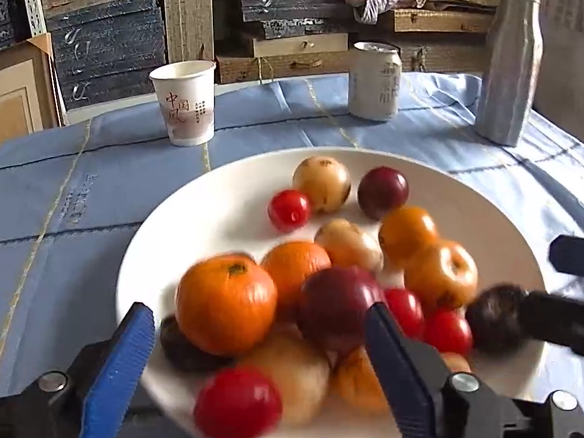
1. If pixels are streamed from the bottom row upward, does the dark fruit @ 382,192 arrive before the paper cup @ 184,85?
yes
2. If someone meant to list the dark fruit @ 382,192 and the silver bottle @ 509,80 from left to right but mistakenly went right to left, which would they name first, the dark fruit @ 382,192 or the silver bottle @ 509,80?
the silver bottle
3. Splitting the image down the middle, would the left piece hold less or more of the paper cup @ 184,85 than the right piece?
more
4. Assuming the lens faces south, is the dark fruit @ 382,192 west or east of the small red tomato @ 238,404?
west
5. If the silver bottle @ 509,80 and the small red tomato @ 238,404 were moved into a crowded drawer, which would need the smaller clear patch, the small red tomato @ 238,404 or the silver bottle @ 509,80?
the small red tomato
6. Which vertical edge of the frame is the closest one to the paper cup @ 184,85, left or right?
left
